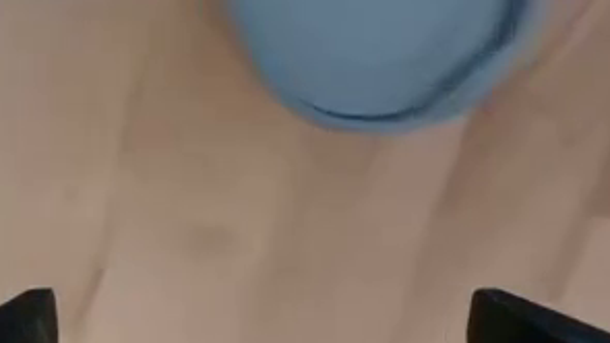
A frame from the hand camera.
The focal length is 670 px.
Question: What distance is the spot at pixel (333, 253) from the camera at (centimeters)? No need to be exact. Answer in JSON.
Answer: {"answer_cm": 21}

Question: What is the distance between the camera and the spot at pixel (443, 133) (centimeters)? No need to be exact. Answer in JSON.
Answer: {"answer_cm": 21}

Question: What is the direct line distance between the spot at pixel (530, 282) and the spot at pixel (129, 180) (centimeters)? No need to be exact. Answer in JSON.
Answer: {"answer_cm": 13}

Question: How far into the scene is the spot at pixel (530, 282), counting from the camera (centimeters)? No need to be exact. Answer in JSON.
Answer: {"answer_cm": 23}

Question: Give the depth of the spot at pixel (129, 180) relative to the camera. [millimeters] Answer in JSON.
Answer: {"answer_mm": 194}

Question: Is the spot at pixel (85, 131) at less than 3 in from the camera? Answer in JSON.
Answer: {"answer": false}

